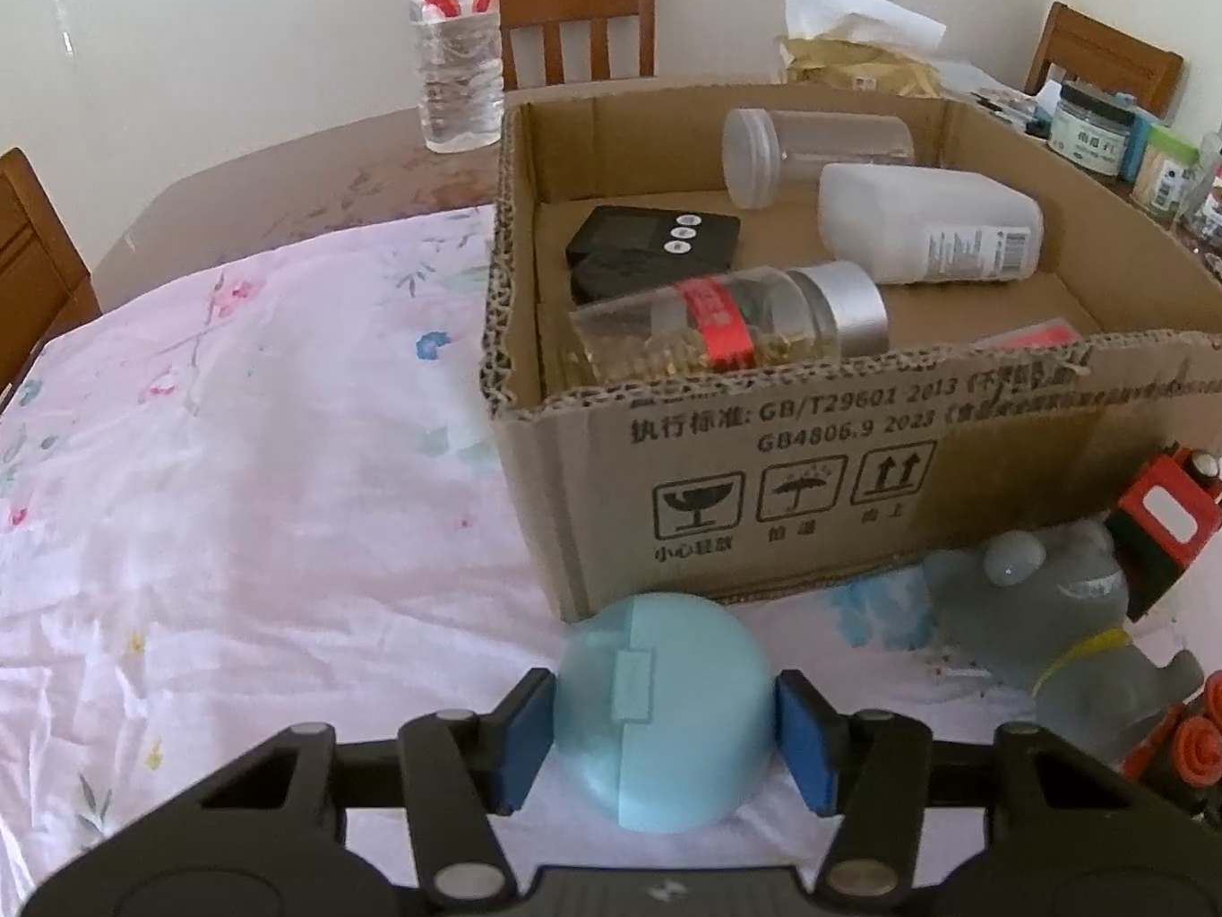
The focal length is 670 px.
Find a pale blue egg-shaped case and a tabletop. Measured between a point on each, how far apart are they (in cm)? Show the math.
Pale blue egg-shaped case: pixel (664, 713), depth: about 12.9 cm
Tabletop: pixel (226, 506), depth: about 19.7 cm
Offset across the image: about 16.0 cm
Depth offset = 19.7 - 12.9 = 6.8 cm
Distance = sqrt(offset across the image^2 + depth offset^2) = sqrt(16.0^2 + 6.8^2) = 17.4 cm
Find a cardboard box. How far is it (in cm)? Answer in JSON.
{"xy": [899, 479], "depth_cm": 15.4}
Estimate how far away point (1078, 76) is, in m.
0.964
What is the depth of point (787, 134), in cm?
27.4
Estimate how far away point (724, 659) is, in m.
0.136
